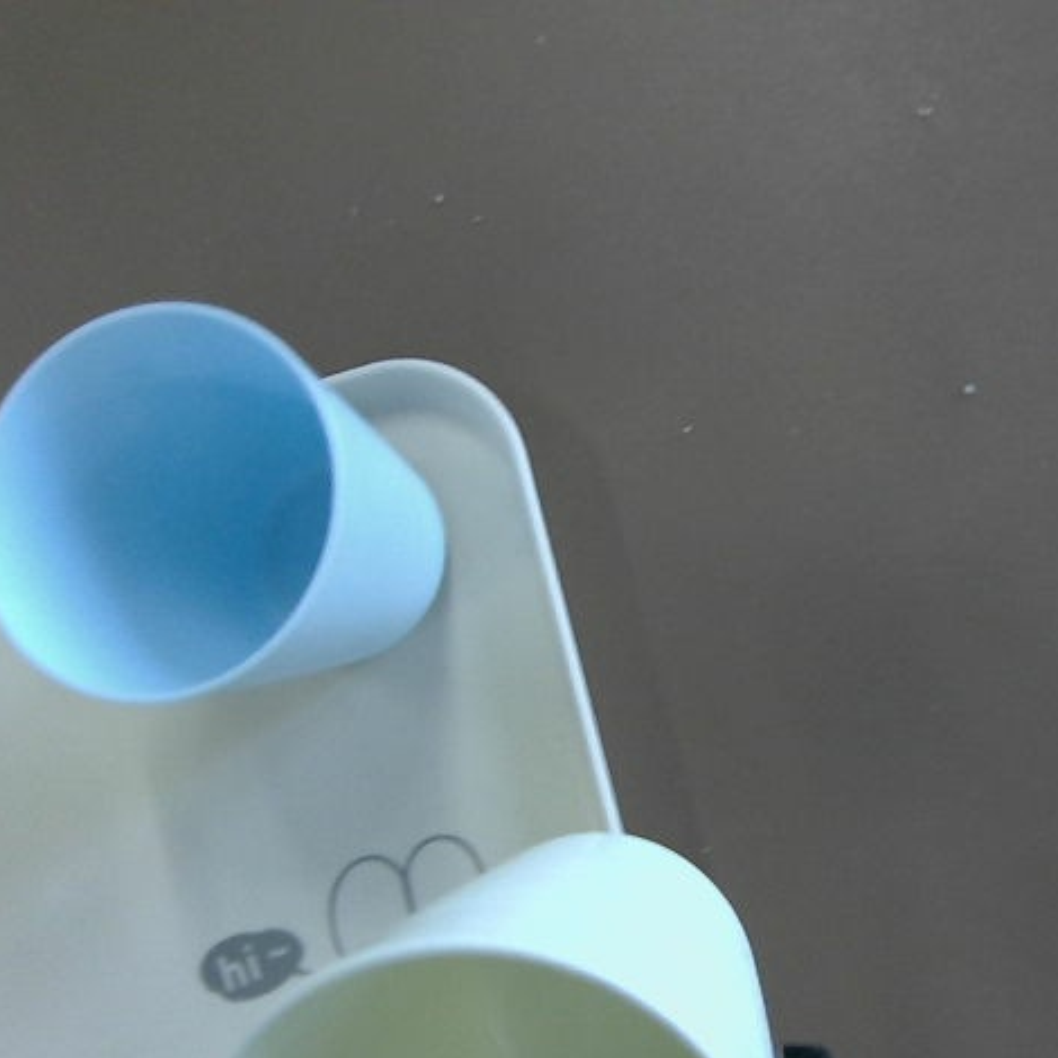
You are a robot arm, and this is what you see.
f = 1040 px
Q: How wide do my fingers need to spread to hold the blue cup (inches)?
A: 3.2 inches
